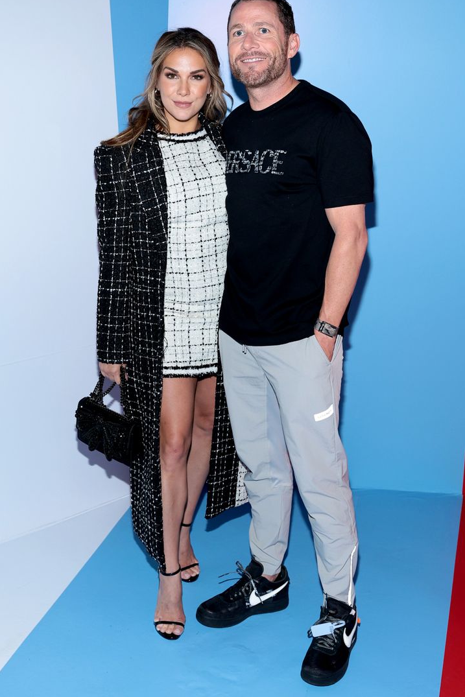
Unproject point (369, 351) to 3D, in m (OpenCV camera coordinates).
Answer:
(0.57, 0.01, 3.15)

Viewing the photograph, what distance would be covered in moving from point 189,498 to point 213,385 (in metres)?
0.42

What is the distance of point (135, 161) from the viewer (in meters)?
2.29

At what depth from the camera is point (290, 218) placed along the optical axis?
6.92ft

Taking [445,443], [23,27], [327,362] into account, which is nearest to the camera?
[327,362]

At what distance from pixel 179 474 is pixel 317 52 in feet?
5.45

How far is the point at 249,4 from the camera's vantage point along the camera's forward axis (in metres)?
2.15

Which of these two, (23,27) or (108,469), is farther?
(108,469)

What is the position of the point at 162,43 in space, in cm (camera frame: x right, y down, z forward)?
(-21, -92, 228)

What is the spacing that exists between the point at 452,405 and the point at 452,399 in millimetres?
29

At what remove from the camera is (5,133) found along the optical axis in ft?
8.67

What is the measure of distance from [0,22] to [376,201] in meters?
1.51

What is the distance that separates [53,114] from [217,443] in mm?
1337

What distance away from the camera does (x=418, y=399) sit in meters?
3.15

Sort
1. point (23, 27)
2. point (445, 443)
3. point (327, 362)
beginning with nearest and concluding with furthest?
1. point (327, 362)
2. point (23, 27)
3. point (445, 443)

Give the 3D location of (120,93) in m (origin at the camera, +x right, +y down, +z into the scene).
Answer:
(-0.44, -1.00, 2.96)

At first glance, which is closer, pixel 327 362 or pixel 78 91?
pixel 327 362

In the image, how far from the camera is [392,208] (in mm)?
2966

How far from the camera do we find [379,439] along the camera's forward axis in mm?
3247

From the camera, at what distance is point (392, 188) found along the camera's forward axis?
9.65 ft

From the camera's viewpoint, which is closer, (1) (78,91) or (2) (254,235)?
(2) (254,235)

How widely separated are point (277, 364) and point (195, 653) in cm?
93

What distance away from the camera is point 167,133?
235 centimetres
